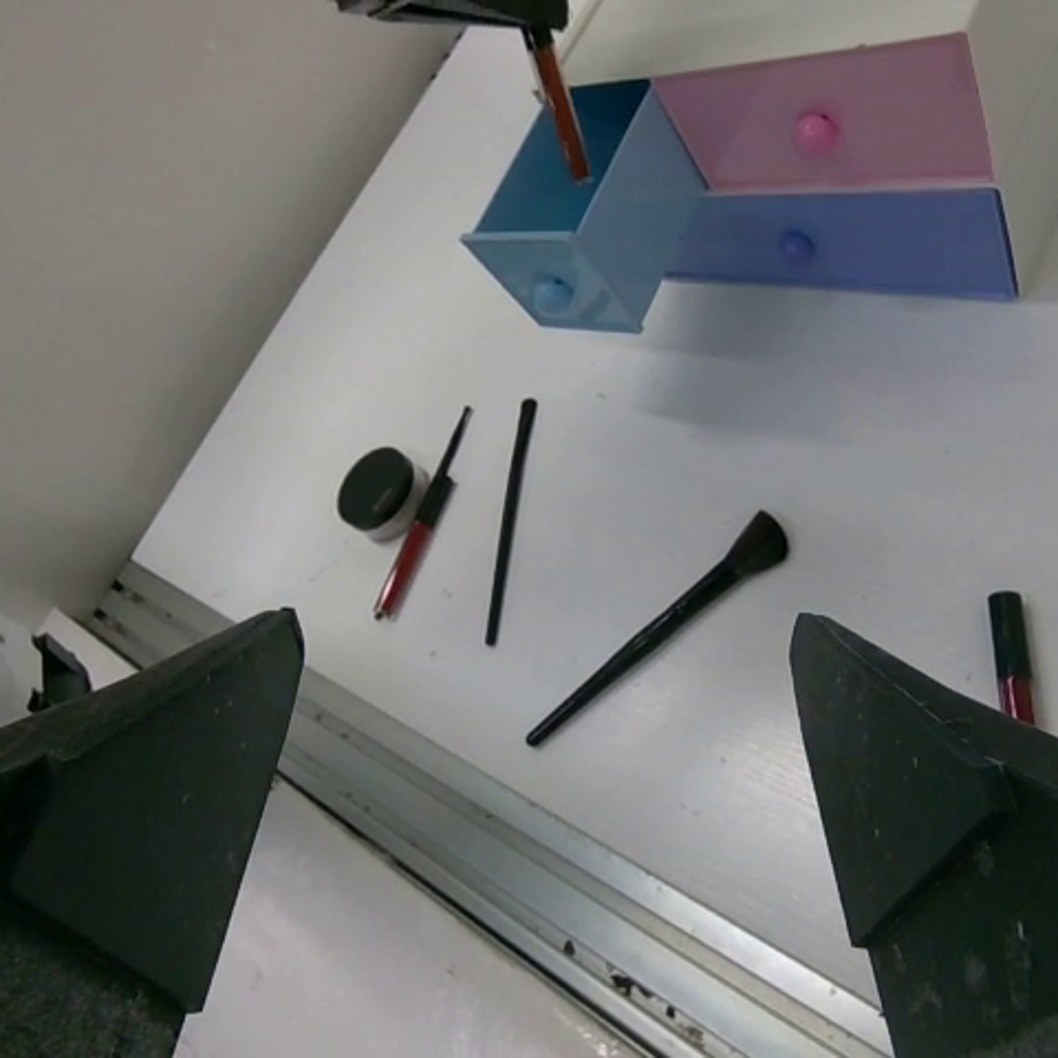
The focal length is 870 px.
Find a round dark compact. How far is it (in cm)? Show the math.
Pixel: (382, 490)
Edges: (358, 530), (406, 456)
Span in pixels = sqrt((406 - 358)^2 + (530 - 456)^2) = 88 px
Real span ≈ 6.0 cm
Depth = focal length * real span / span in pixels = 870 * 6.0 / 88 = 59.3 cm
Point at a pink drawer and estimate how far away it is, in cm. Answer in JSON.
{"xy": [887, 115], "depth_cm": 36.9}
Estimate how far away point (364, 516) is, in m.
0.589
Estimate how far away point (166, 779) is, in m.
0.103
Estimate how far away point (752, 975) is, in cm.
36.5
